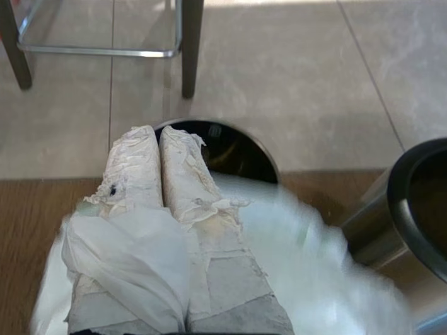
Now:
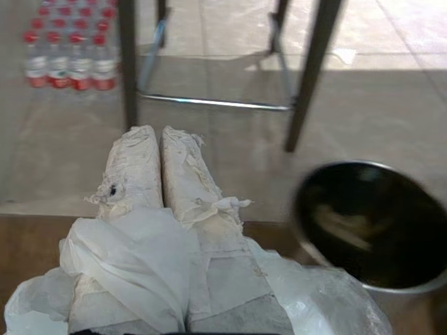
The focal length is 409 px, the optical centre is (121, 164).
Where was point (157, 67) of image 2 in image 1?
[58, 11]
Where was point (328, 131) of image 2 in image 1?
[231, 73]
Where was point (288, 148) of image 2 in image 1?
[185, 95]
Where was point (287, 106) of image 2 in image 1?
[174, 51]
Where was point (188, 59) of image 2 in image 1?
[94, 0]
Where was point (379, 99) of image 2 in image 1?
[288, 35]
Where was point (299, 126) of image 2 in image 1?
[191, 72]
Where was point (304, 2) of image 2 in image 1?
out of view
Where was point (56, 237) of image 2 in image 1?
out of view
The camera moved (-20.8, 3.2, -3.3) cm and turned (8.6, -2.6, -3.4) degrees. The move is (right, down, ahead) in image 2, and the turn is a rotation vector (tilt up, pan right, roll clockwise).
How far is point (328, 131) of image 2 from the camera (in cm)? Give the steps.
In image 1: (231, 73)
Lens distortion: small
Without the rotation = (231, 73) rotated by (-8.6, 2.6, 3.4) degrees = (252, 142)
Disparity in x = 252 − 328 = -76 px
Pixels from centre = 252 − 121 = 131 px
Depth = (focal length × move right − pixels from centre × move ahead) / disparity = (409 × (-20.8) − 131 × (-3.3)) / (-76) = (-8507.2 − (-432.3)) / (-76) = -8074.9 / (-76) = 106.2 cm
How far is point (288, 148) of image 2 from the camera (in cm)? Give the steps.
In image 1: (185, 95)
Lens distortion: small
Without the rotation = (185, 95) rotated by (-8.6, 2.6, 3.4) degrees = (205, 161)
Disparity in x = 205 − 288 = -83 px
Pixels from centre = 205 − 121 = 84 px
Depth = (focal length × move right − pixels from centre × move ahead) / disparity = (409 × (-20.8) − 84 × (-3.3)) / (-83) = (-8507.2 − (-277.2)) / (-83) = -8230 / (-83) = 99.2 cm
